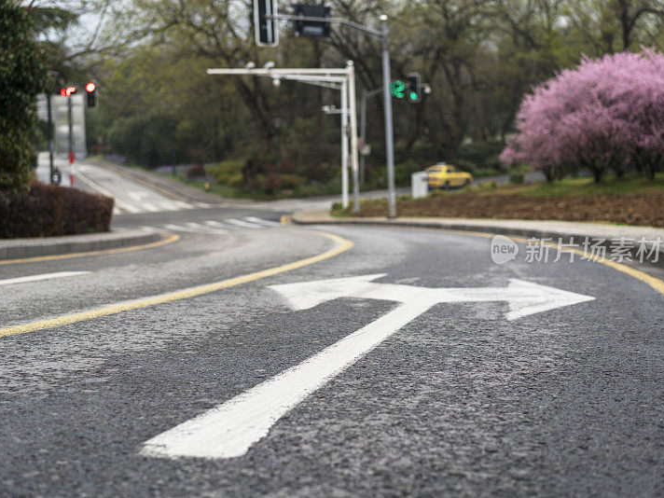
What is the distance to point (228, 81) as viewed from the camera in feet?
169

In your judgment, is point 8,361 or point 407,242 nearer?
point 8,361

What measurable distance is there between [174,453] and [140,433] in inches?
12.1

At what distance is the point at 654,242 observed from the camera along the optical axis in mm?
11108

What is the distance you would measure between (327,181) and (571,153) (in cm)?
3055

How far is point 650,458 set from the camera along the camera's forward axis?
2.79 m

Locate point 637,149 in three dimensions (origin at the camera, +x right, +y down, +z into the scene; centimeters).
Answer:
(1128, -367, 2858)

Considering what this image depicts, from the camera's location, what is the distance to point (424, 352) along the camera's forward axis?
4607mm

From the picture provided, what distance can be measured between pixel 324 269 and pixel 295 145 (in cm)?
5594

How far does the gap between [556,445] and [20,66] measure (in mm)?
15152

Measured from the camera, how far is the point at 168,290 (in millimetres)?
7426

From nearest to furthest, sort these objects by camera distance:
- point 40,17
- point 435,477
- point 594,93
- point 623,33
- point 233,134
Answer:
1. point 435,477
2. point 40,17
3. point 594,93
4. point 623,33
5. point 233,134

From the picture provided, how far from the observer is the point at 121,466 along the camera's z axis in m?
2.63

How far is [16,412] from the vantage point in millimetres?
3264

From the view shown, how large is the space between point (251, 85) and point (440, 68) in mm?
20311

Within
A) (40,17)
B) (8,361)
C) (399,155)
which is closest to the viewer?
(8,361)

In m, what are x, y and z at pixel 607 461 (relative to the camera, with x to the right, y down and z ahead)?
(0.98, 0.75, 2.75)

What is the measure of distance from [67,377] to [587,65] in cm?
3016

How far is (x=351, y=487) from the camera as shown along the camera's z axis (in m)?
2.48

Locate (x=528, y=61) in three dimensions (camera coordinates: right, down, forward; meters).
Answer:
(14.10, -13.50, 55.48)

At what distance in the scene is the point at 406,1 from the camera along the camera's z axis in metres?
48.9

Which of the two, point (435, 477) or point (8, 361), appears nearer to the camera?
point (435, 477)

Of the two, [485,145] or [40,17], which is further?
[485,145]
